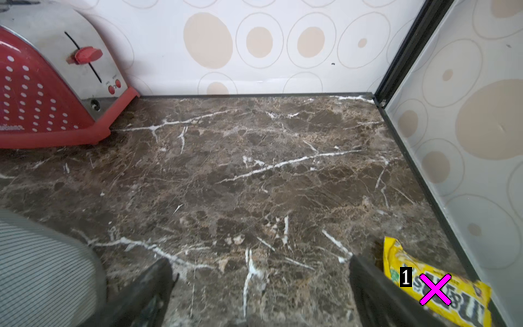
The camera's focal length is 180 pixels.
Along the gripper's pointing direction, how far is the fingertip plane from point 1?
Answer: 6.8 cm.
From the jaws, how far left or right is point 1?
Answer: Right: 20.2 cm.
